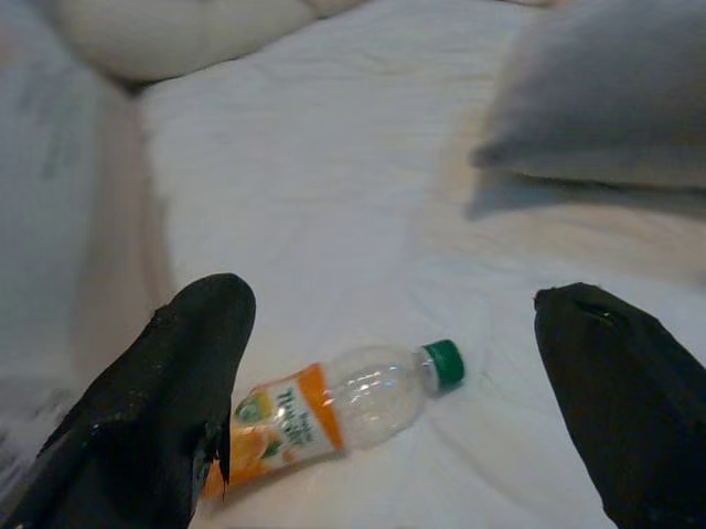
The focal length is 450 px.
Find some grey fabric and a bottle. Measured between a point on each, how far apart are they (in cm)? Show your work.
Grey fabric: at (601, 98), depth ≈ 33.1 cm
Bottle: at (349, 402), depth ≈ 27.4 cm
Difference across the image ≈ 27.8 cm
Depth difference = 33.1 - 27.4 = 5.7 cm
Straight-line distance = sqrt(difference across the image^2 + depth difference^2) = sqrt(27.8^2 + 5.7^2) = 28.4 cm
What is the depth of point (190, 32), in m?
0.886
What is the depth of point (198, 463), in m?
0.071
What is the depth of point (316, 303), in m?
0.381
